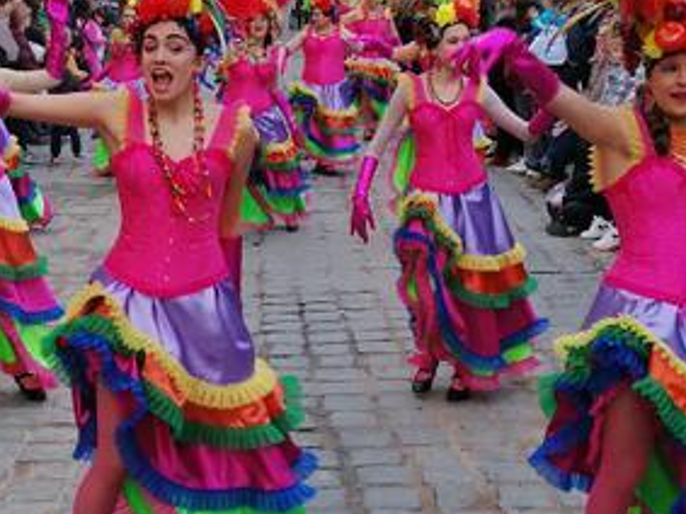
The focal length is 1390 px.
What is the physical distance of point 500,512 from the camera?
5420 mm

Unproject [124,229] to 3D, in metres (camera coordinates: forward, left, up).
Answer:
(4.32, 0.69, 0.09)

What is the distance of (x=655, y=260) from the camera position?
4.27 m

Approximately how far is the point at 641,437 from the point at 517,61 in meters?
1.17

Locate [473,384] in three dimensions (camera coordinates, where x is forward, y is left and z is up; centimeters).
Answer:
(694, -63, -62)

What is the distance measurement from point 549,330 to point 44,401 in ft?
9.84

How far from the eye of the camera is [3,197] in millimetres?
6927

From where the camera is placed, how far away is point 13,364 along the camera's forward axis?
6.82m

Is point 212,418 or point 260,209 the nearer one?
point 212,418

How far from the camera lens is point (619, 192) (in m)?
4.34

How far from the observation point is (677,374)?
13.5 feet

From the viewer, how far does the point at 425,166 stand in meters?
7.11

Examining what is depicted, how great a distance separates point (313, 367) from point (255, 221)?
4.04 metres

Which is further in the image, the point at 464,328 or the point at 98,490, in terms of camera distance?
the point at 464,328

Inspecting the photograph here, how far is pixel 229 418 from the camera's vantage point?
4.13 metres

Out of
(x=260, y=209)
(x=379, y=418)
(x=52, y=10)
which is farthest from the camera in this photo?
(x=52, y=10)

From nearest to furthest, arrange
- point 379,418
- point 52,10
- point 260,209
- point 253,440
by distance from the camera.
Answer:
1. point 253,440
2. point 379,418
3. point 260,209
4. point 52,10

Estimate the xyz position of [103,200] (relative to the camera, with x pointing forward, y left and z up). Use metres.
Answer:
(13.16, 2.31, 0.55)

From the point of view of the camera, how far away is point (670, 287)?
423cm

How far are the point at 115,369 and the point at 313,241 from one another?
7.26 metres

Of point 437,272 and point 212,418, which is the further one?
point 437,272

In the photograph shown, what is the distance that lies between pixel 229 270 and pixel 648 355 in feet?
4.19

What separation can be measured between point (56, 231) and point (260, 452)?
7621 mm
